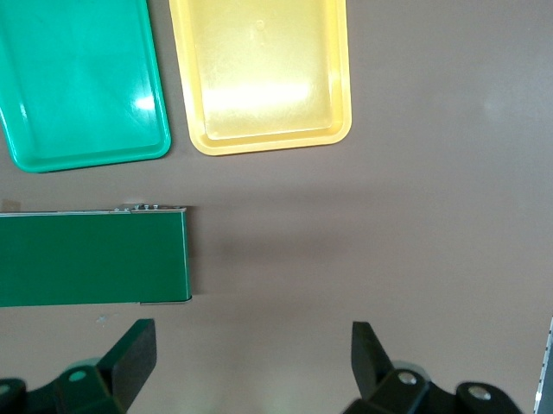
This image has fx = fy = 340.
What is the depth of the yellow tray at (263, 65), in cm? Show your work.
Physical size ≈ 26.3 cm
Edges: (181, 78), (348, 69)
Size in pixels = sqrt((348 - 181)^2 + (78 - 69)^2) = 167 px
Depth = focal length * physical size / size in pixels = 340 * 26.3 / 167 = 53.5 cm
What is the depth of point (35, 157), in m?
0.546
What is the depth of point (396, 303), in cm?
65.0
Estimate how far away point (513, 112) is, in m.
0.586
